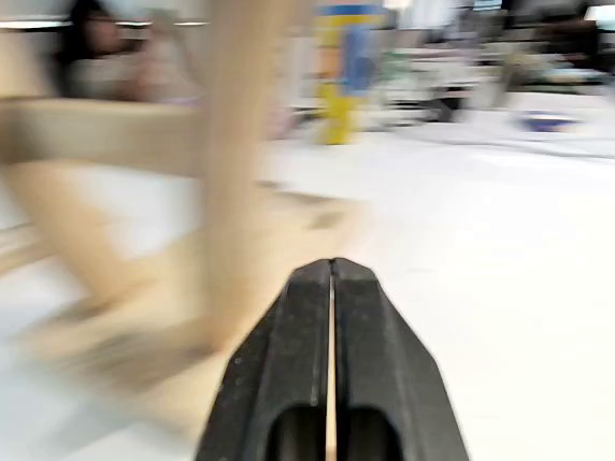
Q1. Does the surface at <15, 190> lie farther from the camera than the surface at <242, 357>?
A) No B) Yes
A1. B) Yes

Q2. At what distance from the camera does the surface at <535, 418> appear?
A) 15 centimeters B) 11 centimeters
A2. A) 15 centimeters

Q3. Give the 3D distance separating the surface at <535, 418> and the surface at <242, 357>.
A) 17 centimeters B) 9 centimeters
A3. A) 17 centimeters

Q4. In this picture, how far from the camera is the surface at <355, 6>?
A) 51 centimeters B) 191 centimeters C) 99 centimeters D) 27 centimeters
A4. A) 51 centimeters

